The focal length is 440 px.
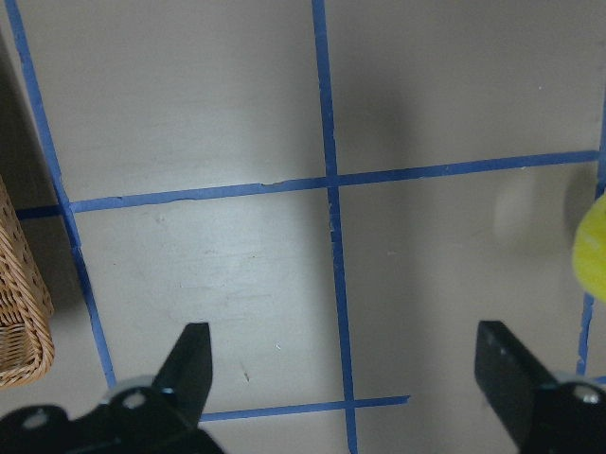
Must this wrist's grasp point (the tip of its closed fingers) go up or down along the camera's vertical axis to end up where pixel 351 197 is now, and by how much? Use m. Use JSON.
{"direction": "up", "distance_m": 0.064}

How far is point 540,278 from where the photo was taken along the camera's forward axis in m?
0.420

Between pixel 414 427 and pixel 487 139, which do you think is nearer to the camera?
pixel 487 139

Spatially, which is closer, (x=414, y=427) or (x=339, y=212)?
(x=339, y=212)

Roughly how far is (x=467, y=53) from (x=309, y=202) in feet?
0.588

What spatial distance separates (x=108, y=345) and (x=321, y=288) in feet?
0.716

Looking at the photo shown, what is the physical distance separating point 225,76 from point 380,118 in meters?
0.132

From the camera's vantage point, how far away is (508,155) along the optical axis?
0.385 metres

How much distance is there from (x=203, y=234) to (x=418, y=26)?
252 millimetres

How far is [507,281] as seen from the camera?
1.381 feet

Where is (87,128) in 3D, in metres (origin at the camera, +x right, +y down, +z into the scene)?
(-0.188, -0.082, 0.372)

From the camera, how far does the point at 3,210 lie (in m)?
0.358

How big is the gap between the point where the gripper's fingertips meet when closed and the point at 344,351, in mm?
297

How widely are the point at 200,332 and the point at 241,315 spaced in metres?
0.301

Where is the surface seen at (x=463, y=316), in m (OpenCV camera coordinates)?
(0.149, 0.089, 0.432)

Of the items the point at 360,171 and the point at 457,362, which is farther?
the point at 457,362

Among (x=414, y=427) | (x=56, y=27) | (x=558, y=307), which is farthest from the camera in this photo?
(x=414, y=427)

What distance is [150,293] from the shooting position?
420 millimetres

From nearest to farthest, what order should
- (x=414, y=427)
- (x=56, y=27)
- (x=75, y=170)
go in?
1. (x=56, y=27)
2. (x=75, y=170)
3. (x=414, y=427)

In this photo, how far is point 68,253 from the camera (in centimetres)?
40.6

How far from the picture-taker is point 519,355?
0.119m

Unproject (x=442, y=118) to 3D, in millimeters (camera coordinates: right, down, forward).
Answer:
(111, -90, 374)

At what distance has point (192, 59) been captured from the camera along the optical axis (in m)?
0.357

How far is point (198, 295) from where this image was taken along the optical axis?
16.58 inches

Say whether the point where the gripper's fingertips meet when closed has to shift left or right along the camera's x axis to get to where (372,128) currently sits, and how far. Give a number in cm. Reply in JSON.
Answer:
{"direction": "right", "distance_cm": 4.1}

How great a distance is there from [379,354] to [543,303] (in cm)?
16.6

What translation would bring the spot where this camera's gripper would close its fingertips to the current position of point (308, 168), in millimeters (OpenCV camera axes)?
(-14, -88, 226)
